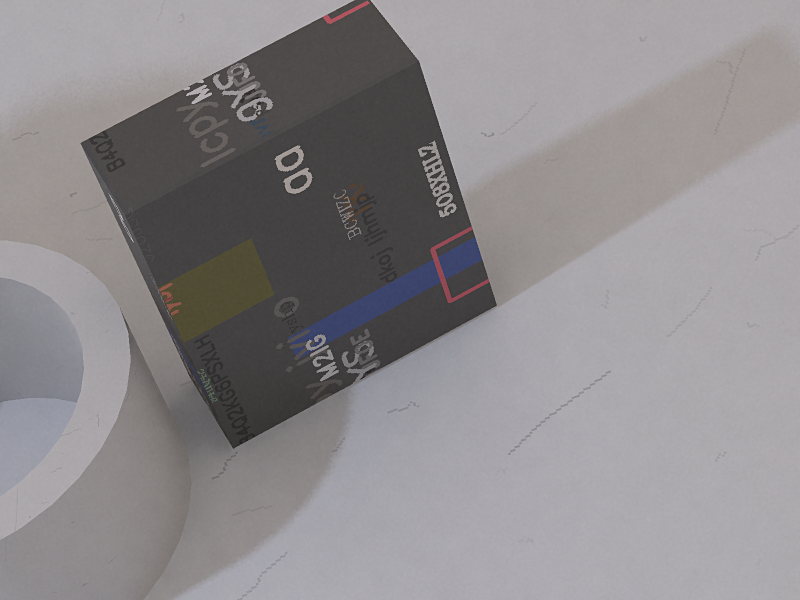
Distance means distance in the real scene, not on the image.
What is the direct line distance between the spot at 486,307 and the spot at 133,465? around 10.2 centimetres
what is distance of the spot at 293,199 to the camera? around 59.5 centimetres
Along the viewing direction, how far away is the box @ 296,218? around 59.9 centimetres
